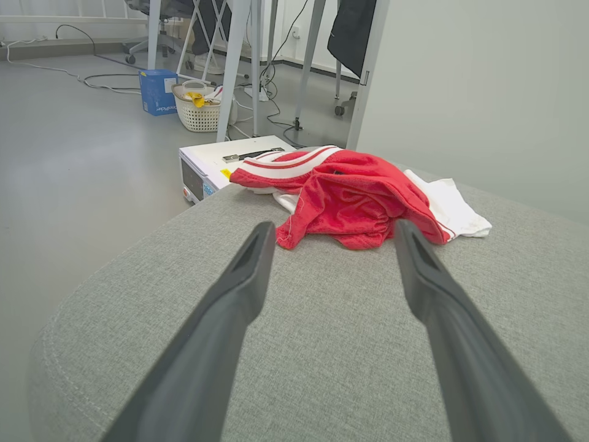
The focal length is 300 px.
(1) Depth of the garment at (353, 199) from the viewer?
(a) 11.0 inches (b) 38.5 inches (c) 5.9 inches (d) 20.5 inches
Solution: (a)
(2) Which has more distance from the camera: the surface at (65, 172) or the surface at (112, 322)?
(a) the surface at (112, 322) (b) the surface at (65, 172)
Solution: (b)
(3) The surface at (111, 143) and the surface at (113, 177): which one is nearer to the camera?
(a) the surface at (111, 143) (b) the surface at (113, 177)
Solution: (b)
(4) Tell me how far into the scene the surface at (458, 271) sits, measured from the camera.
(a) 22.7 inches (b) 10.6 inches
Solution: (b)
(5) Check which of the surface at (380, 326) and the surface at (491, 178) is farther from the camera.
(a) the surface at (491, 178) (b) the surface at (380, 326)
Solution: (a)
